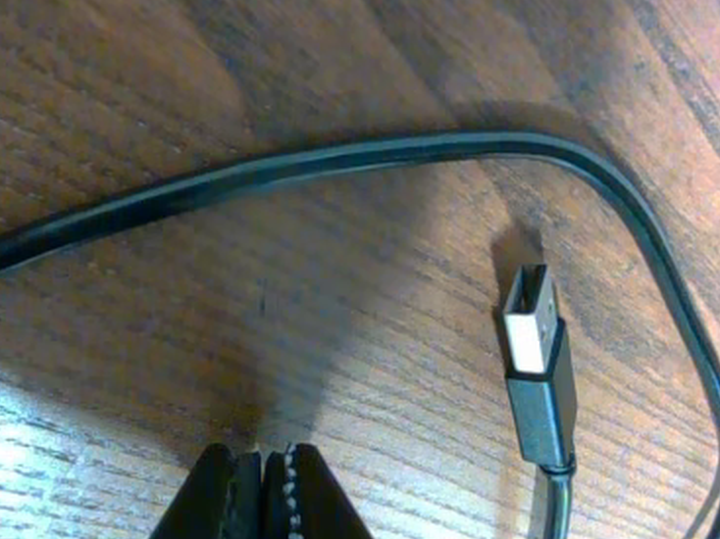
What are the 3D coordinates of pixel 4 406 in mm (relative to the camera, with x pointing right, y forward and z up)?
(-45, 75, -18)

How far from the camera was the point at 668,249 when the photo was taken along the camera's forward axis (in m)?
0.121

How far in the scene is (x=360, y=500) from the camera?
0.380ft

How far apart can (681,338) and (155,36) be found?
0.118 metres

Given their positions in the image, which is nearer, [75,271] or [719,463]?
[75,271]

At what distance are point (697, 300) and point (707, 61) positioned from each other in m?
0.049

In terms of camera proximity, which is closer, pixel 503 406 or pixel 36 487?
pixel 36 487

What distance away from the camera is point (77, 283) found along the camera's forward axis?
73mm

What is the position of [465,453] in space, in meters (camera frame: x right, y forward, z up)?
(0.019, 0.123, -0.034)

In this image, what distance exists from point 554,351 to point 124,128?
0.242 feet

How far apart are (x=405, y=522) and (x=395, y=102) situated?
0.267 ft

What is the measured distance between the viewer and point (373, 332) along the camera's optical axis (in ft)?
0.323

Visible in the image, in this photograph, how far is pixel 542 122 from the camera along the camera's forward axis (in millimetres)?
95

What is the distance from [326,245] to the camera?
87 mm

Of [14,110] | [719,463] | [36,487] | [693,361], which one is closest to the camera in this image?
[14,110]

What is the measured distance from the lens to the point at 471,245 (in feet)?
0.326

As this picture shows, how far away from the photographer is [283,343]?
0.091 m

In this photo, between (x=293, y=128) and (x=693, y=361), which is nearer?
(x=293, y=128)

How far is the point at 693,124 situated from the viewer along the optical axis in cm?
11.0

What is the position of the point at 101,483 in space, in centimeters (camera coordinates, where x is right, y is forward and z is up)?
(-3.7, 8.8, -3.1)

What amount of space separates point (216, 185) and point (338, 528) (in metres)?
0.041

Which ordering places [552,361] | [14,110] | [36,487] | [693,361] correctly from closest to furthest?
[14,110], [36,487], [552,361], [693,361]
